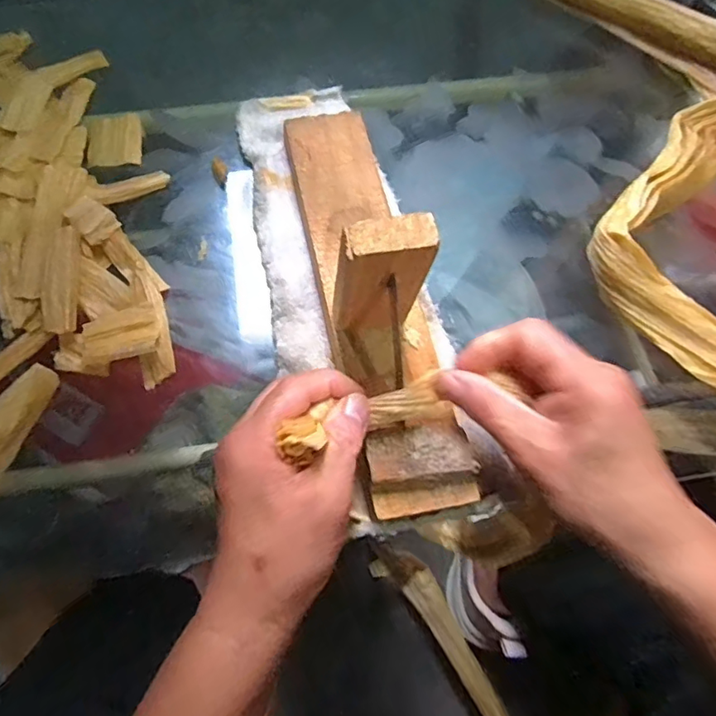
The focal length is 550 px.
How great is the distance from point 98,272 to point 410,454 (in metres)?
0.23

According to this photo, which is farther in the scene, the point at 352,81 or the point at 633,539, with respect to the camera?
the point at 352,81

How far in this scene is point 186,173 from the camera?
1.246 feet

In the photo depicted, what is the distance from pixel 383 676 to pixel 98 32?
796mm

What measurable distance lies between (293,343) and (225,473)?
0.11 m

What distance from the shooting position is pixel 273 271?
365 millimetres

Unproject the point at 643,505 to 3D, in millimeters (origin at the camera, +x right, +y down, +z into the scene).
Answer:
(120, 59, 278)

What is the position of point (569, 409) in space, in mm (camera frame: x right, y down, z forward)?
(94, 20, 281)

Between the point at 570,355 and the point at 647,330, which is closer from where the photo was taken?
the point at 570,355

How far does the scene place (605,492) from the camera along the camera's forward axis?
279 millimetres

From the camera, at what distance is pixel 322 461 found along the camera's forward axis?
0.27 metres

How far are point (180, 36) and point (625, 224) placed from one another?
0.43 m

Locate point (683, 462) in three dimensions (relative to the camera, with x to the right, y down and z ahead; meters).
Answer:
(0.312, 0.092, 0.631)

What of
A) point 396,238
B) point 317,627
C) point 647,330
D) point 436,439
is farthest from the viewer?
point 317,627

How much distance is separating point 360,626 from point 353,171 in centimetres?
59.4

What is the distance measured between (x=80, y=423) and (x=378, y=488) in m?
0.38

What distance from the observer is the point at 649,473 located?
11.07 inches

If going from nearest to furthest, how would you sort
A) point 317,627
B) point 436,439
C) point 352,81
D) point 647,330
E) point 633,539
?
point 633,539, point 436,439, point 647,330, point 352,81, point 317,627

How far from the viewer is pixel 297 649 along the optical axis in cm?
73.1

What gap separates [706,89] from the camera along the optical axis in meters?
0.47

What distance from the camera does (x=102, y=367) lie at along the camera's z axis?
0.33 meters

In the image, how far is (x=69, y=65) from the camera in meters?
0.39

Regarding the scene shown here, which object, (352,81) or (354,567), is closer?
(352,81)
